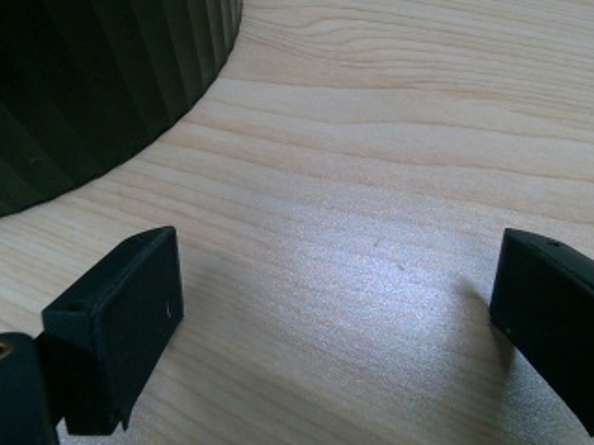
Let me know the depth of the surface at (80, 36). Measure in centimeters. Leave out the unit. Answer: 9.0
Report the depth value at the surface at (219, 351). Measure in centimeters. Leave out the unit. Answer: 9.6
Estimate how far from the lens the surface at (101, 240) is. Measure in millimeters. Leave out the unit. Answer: 111
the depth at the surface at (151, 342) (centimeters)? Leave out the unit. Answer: 7.5
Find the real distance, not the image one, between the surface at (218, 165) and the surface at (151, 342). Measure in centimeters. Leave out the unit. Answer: 6.2
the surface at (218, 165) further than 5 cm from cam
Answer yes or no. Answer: yes
